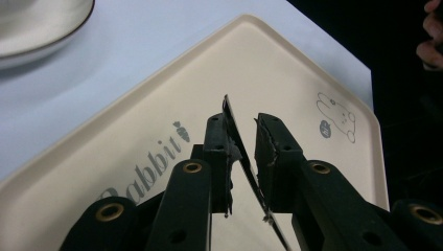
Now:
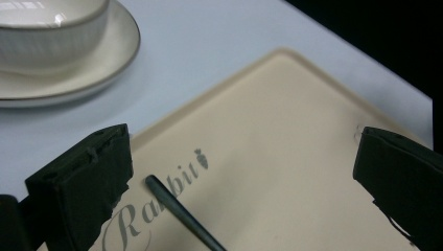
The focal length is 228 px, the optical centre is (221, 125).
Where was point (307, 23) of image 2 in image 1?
out of view
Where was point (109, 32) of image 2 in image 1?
out of view
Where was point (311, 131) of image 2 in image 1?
[281, 99]
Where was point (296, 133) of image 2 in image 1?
[268, 101]
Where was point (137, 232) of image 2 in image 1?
hidden
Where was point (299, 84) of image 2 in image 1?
[265, 52]
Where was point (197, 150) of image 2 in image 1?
[176, 122]
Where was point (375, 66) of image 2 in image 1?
[327, 37]
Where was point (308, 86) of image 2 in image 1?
[274, 55]
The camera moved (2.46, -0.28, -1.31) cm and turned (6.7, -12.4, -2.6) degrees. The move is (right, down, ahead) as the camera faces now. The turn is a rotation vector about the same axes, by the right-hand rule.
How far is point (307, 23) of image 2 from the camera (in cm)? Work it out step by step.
In image 1: out of view, so can't triangulate
Depth: about 48.6 cm
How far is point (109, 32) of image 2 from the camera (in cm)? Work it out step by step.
In image 1: out of view, so can't triangulate
Depth: about 23.3 cm
